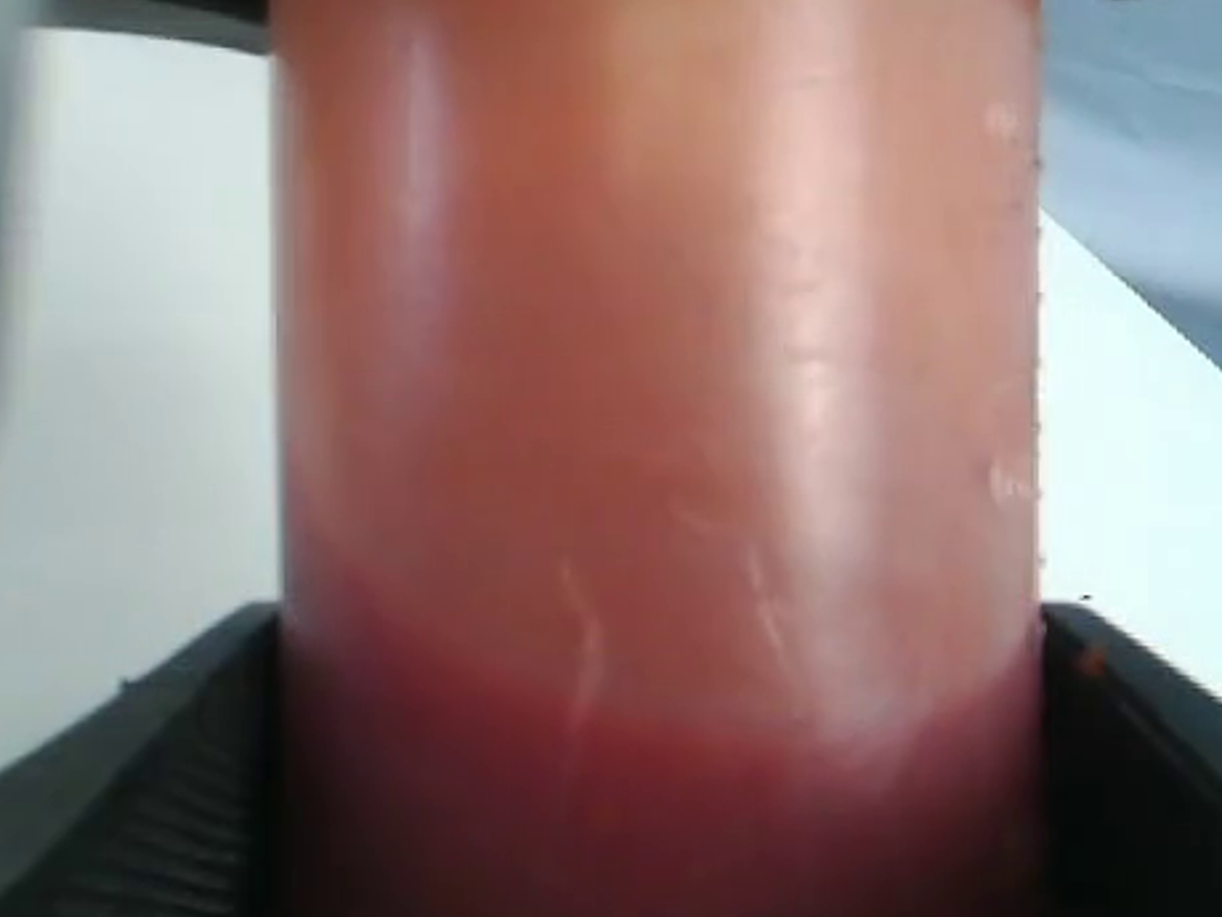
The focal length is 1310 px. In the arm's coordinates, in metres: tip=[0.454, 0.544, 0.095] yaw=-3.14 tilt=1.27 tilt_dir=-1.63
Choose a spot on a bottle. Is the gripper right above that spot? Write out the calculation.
Bottle: pixel (652, 469)
Going straight down, the gripper lands at: (653, 755)
Offset right in the image: about -0.010 m
Offset up in the image: about -0.009 m, after correcting for the viewing angle (in raw pixels, the point is above the landing spot)
Image right, in the arm's axes = (cos(yaw), sin(yaw)) = (cos(-3.14), sin(-3.14)) = (-1.000, -0.002)
Image up, in the arm's axes = (-sin(yaw), cos(yaw)) = (0.002, -1.000)
Move = offset right * image right + offset up * image up = -0.010 * (-1.000, -0.002) + (-0.009) * (0.002, -1.000) = (0.010, 0.009) m
Target = tip + move = (0.454, 0.544) + (0.010, 0.009) = (0.464, 0.553) m
Distance to move = sqrt(0.010^2 + 0.009^2) = 0.013 m
Lined up (within 0.02 m)? 0.013 < 0.02, so yes
